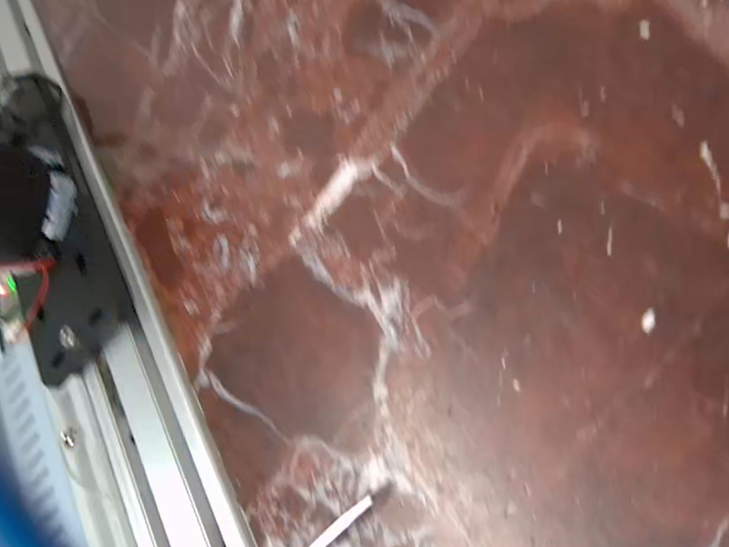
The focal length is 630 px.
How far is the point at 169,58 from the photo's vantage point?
36.9cm

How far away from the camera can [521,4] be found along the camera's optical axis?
0.832 ft

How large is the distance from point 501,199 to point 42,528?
0.957ft

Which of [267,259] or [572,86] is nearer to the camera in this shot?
[572,86]

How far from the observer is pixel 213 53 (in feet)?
1.143

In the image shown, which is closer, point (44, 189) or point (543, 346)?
point (543, 346)

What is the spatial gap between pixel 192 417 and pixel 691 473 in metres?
0.215

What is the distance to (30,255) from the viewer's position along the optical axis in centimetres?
36.2

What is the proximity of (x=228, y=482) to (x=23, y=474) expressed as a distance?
152 millimetres

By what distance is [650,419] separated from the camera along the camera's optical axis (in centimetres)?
19.8

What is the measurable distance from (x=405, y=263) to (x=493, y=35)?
0.307 feet

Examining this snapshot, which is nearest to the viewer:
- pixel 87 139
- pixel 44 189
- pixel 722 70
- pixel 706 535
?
pixel 706 535

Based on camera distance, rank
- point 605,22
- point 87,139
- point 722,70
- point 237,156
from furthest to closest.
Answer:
1. point 87,139
2. point 237,156
3. point 605,22
4. point 722,70

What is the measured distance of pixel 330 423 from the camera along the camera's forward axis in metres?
0.262

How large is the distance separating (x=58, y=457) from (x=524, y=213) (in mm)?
276

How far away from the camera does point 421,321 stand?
0.816 ft

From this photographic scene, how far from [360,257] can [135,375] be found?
142mm

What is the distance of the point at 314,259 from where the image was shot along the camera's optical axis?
284 millimetres

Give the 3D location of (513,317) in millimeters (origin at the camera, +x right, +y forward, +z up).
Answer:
(55, 229, -16)

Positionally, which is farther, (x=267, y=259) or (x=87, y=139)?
(x=87, y=139)

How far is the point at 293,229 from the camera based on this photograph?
0.964ft

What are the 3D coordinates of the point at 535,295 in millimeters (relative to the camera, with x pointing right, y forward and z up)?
(62, 226, -8)

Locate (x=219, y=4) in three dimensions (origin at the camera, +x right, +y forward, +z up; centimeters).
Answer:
(-7.9, 35.4, 13.7)
